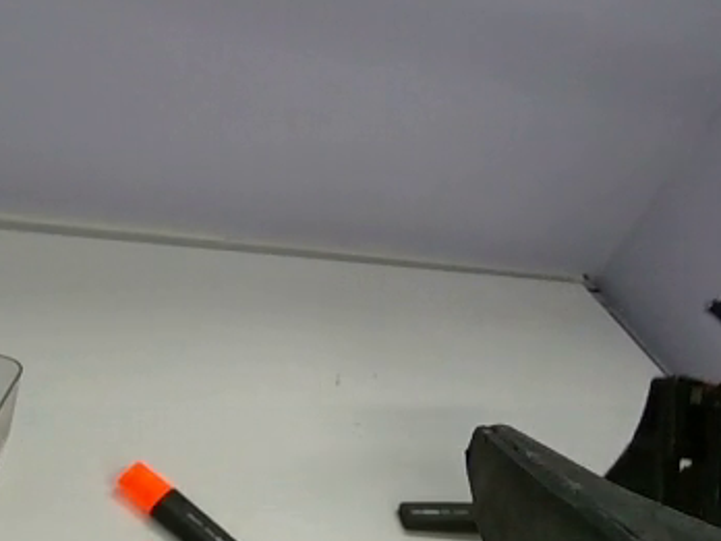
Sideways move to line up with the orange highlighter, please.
left 7.2 cm
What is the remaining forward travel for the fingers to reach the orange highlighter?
19.6 cm
